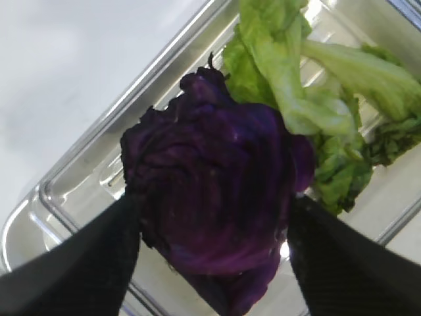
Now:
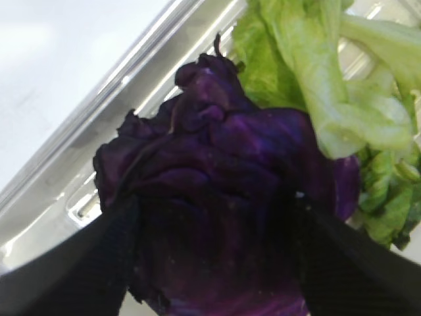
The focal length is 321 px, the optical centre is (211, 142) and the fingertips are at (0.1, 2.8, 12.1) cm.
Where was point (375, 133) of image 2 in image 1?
[324, 121]
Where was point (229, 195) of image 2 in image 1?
[212, 165]
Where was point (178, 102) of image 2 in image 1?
[181, 100]
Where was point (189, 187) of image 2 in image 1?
[186, 159]
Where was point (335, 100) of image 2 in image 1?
[295, 96]
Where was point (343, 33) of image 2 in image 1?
[304, 53]
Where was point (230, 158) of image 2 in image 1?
[215, 139]
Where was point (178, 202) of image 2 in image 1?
[177, 171]
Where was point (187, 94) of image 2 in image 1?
[187, 94]
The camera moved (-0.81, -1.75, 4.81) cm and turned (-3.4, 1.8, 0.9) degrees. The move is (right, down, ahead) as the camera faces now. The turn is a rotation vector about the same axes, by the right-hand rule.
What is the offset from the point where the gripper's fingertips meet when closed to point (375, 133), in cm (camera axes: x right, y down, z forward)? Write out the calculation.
Same point in image 1: (324, 121)
Lens distortion: small
With the camera's turn undone = (324, 121) rotated by (3.4, -1.8, -0.9) degrees = (313, 100)
Disparity in x = 313 - 375 = -62 px
Pixels from centre = 313 - 211 = 102 px
Depth = (focal length * move right - pixels from centre * move ahead) / disparity = (321 * (-0.81) - 102 * 4.81) / (-62) = (-260.01 - 490.62) / (-62) = -750.63 / (-62) = 12.1 cm
Right of the camera = (x - centre x) * depth / focal length = (375 - 211) * 12.1 / 321 = 6.2 cm
Down from the camera = (y - centre y) * depth / focal length = (133 - 142) * 12.1 / 321 = -0.3 cm
From the fingertips = (right, down, depth) - fingertips = (6.2, -0.3, 12.1) - (0.1, 2.8, 12.1) = (6.1, -3.1, 0.0) cm
Between the fingers? no
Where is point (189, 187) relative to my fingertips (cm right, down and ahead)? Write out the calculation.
Same point in image 1: (186, 159)
Lens distortion: small
With the camera's turn undone = (186, 159) rotated by (3.4, -1.8, -0.9) degrees = (176, 140)
Disparity in y = 140 - 187 = -47 px
Pixels from centre = 140 - 142 = -2 px
Depth = (focal length * move down - pixels from centre * move ahead) / disparity = (321 * (-1.75) - (-2) * 4.81) / (-47) = (-561.75 - (-9.62)) / (-47) = -552.13 / (-47) = 11.7 cm
Right of the camera = (x - centre x) * depth / focal length = (189 - 211) * 11.7 / 321 = -0.8 cm
Down from the camera = (y - centre y) * depth / focal length = (187 - 142) * 11.7 / 321 = 1.6 cm
From the fingertips = (right, down, depth) - fingertips = (-0.8, 1.6, 11.7) - (0.1, 2.8, 12.1) = (-0.9, -1.2, -0.4) cm
Between the fingers? maybe
